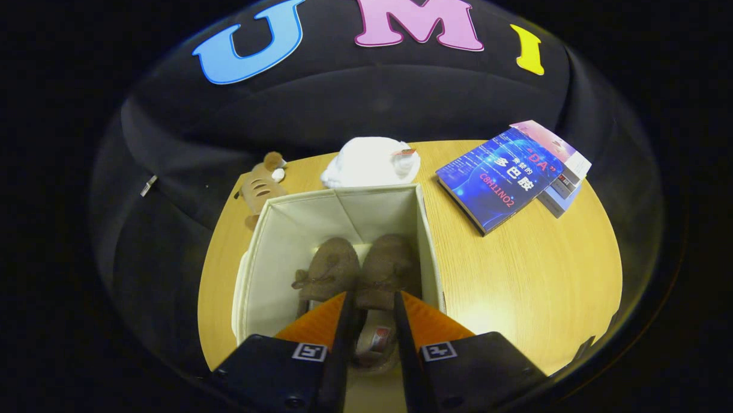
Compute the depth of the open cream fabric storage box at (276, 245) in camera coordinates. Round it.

Approx. 23 centimeters.

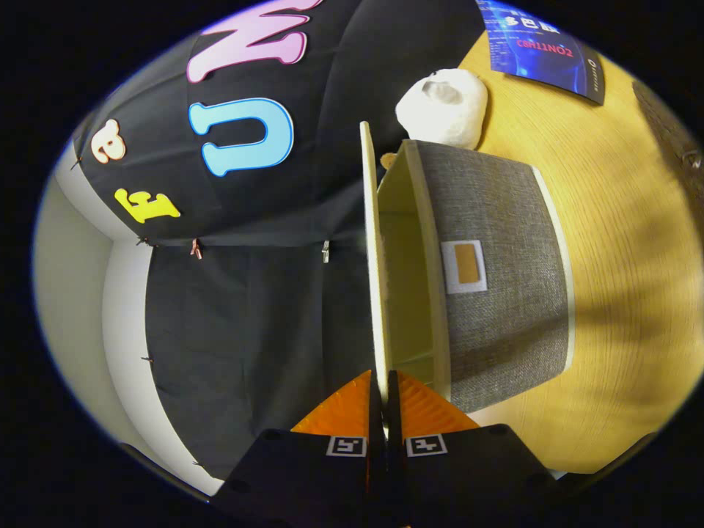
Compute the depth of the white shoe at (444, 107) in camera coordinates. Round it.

Approx. 24 centimeters.

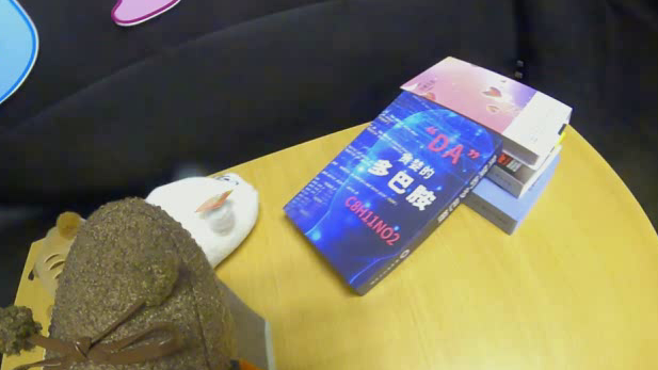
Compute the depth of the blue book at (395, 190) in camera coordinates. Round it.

Approx. 43 centimeters.

